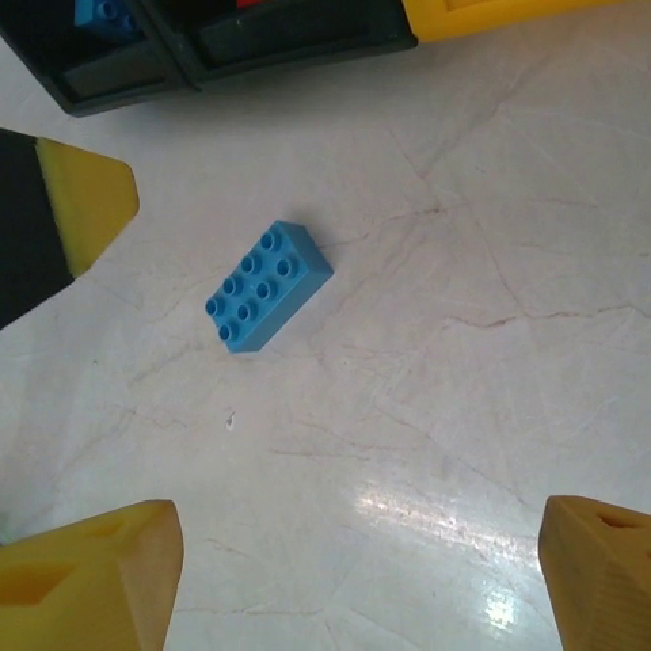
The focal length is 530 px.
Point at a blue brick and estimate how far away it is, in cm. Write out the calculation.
Location: (282, 271)
Edges: (218, 336), (311, 240)
Span in pixels = √((311 - 218)² + (336 - 240)²) = 134 px
Actual span ≈ 6.6 cm
Distance from the camera = focal length · actual span / span in pixels = 530 · 6.6 / 134 = 26.1 cm
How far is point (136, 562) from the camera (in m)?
0.076
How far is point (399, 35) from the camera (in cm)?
19.5
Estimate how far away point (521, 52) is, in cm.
20.1
